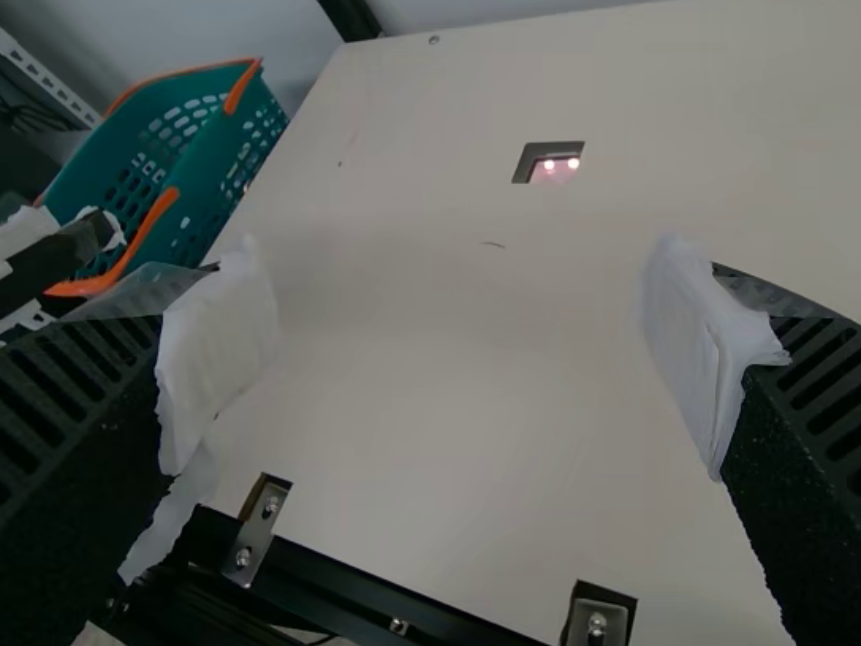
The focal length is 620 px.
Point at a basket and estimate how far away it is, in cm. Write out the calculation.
Location: (223, 116)
Opposite edges: (70, 295), (252, 59)
Size in the image = √((252 - 70)² + (295 - 59)²) = 298 px
True size ≈ 38.2 cm
Depth = focal length · true size / size in the image = 620 · 38.2 / 298 = 79.5 cm
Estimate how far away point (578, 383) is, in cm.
44.9
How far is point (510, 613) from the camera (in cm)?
38.2
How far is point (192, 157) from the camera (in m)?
0.721
